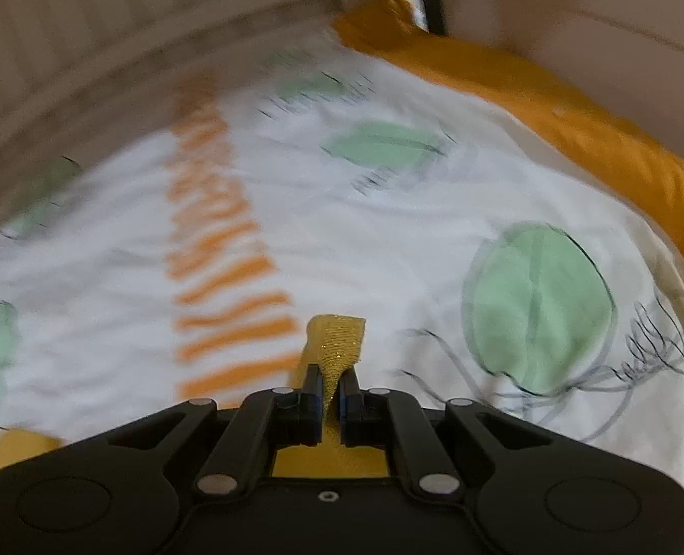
**Question:** depth of the orange cloth at pixel column 603, row 133
Roughly is fine. It may not be in the frame, in which case answer "NOT_FOUND".
**Answer:** Estimated at 260 millimeters.

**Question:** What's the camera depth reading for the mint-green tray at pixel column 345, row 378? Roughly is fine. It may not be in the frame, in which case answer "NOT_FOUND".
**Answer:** NOT_FOUND

